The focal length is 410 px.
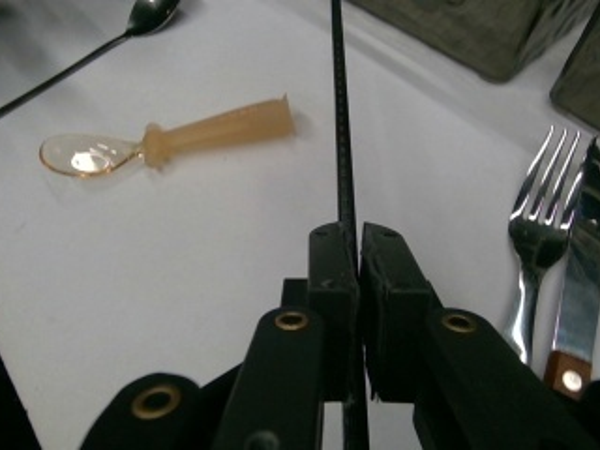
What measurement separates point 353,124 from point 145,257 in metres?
0.123

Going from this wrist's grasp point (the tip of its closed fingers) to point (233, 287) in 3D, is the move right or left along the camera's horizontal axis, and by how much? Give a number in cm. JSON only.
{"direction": "left", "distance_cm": 4.0}

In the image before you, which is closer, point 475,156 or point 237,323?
point 237,323

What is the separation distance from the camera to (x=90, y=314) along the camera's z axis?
0.179 meters

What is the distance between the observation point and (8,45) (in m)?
0.288

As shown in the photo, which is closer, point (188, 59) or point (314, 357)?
point (314, 357)

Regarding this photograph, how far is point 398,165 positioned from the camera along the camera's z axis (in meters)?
0.198

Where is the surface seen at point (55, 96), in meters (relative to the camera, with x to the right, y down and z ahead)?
(-0.152, -0.080, 0.255)

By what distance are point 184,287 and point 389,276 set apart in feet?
0.408

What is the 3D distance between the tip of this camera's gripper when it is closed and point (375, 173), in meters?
0.094

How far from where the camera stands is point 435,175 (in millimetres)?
192

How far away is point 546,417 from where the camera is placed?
0.158ft

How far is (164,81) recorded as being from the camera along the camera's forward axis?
0.250 metres

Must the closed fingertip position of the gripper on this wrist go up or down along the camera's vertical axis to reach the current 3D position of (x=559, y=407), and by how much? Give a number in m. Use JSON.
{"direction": "down", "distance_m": 0.016}

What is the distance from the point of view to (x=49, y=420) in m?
0.157

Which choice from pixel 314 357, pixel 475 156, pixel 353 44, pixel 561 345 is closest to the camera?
pixel 314 357

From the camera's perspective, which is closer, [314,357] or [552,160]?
[314,357]

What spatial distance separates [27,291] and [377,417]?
0.163 m

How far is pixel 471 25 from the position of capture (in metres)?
0.204

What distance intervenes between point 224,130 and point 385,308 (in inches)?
6.28

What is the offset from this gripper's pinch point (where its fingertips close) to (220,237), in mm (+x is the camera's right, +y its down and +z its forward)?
(-49, -1, 78)

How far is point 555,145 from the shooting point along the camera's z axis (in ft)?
0.631

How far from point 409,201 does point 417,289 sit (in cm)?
12.1

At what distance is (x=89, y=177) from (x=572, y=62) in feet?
0.803

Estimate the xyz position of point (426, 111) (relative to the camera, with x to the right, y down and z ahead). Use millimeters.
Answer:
(67, -60, 213)

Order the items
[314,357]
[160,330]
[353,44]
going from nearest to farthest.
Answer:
1. [314,357]
2. [160,330]
3. [353,44]

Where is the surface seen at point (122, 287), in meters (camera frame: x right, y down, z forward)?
(-0.079, 0.028, 0.183)
